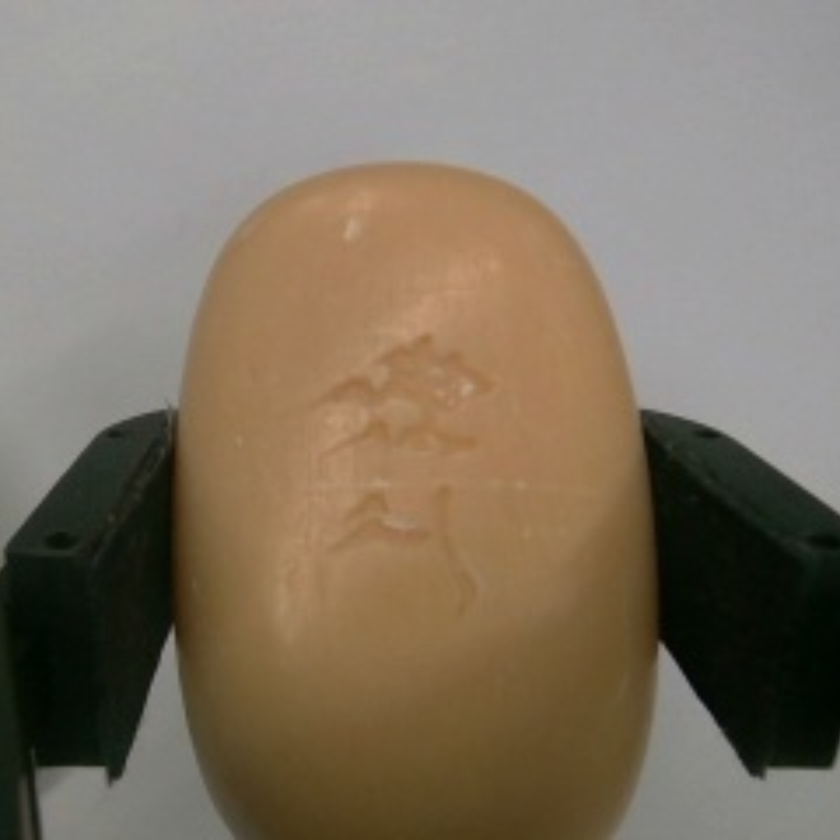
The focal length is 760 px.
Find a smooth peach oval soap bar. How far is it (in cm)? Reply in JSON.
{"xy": [418, 586], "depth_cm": 7.2}
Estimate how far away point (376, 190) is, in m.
0.09
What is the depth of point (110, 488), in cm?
7.8
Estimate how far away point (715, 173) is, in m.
0.23
